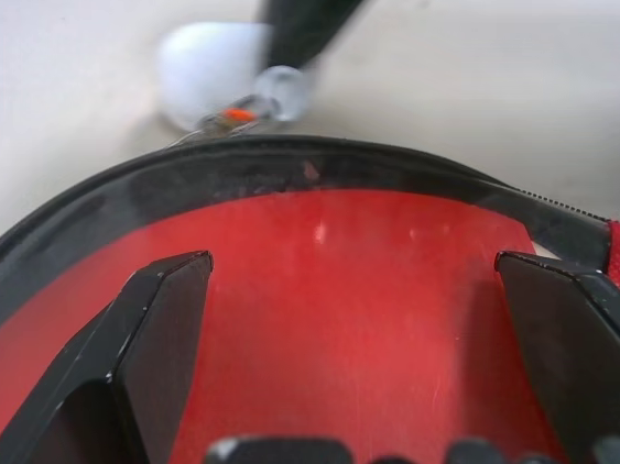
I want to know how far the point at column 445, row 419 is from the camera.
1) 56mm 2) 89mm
2)
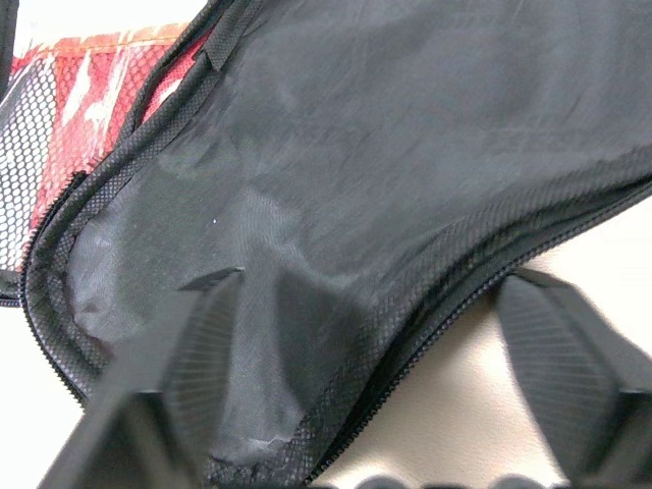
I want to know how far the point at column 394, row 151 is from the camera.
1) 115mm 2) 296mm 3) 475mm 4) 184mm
1)
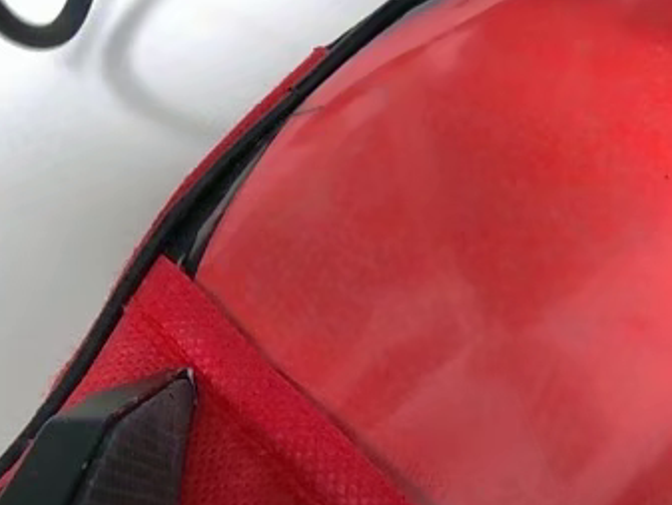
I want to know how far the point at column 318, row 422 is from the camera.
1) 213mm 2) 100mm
2)
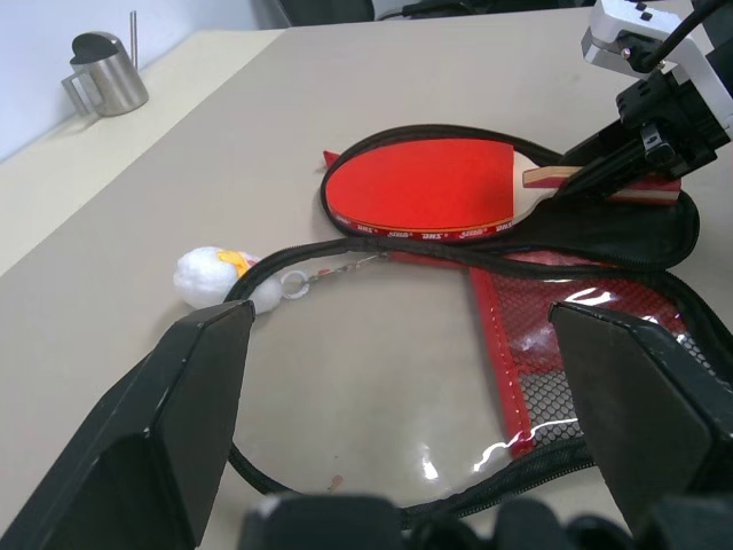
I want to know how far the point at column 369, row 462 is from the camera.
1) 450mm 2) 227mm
2)
